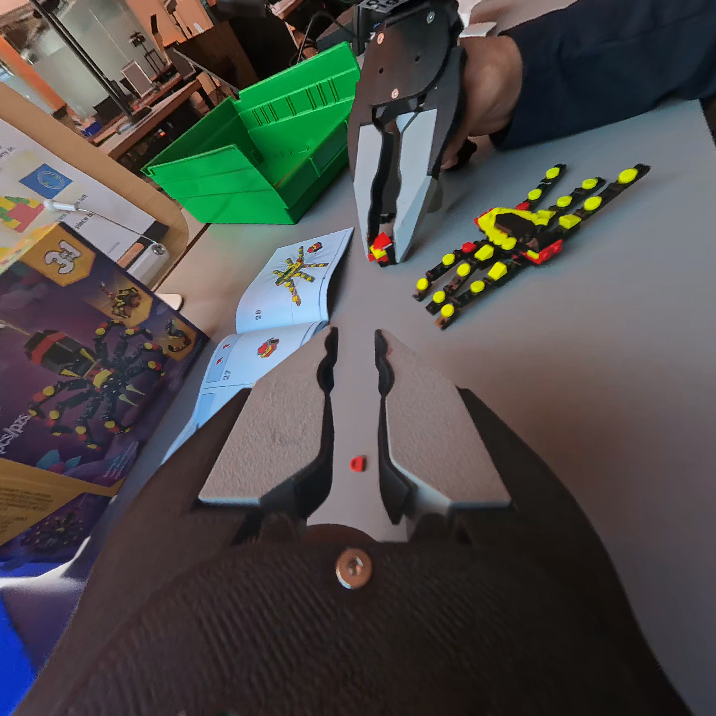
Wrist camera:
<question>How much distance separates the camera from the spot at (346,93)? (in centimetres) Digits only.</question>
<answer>40.5</answer>
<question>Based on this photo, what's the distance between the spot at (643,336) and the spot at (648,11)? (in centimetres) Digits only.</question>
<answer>22.0</answer>
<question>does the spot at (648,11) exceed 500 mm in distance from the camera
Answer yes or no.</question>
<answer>no</answer>
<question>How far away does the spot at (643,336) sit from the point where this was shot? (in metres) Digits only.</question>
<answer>0.153</answer>
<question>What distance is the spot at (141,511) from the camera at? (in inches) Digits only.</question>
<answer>2.4</answer>
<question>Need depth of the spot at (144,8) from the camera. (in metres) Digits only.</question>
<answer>4.378</answer>
